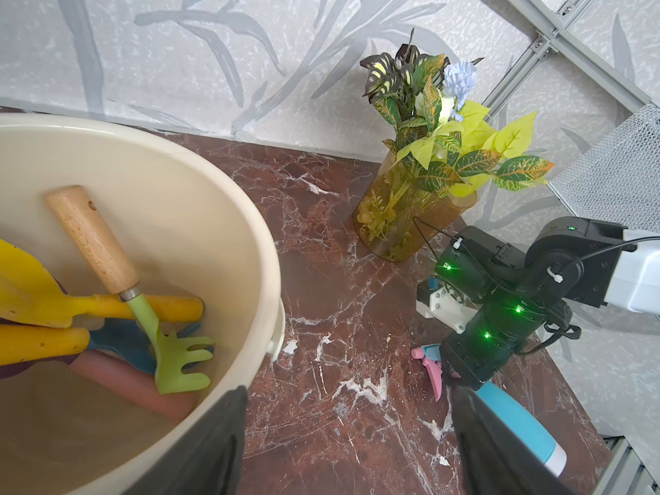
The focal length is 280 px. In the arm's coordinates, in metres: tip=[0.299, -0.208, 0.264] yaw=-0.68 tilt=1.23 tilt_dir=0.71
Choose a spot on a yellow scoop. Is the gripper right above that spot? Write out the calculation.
Yellow scoop: pixel (26, 289)
Going straight down, the gripper lands at: (228, 466)
Offset right in the image ≈ -0.165 m
Offset up in the image ≈ 0.074 m
Image right, in the arm's axes = (cos(yaw), sin(yaw)) = (cos(-0.68), sin(-0.68)) = (0.778, -0.629)
Image up, in the arm's axes = (-sin(yaw), cos(yaw)) = (0.629, 0.778)
Move = offset right × image right + offset up × image up = -0.165 × (0.778, -0.629) + 0.074 × (0.629, 0.778) = (-0.082, 0.161) m
Goal = tip + move = (0.299, -0.208) + (-0.082, 0.161) = (0.217, -0.047) m
Length of the move = √((-0.082)² + 0.161²) = 0.181 m
Lined up (within 0.02 m)? 0.181 ≥ 0.02, so no
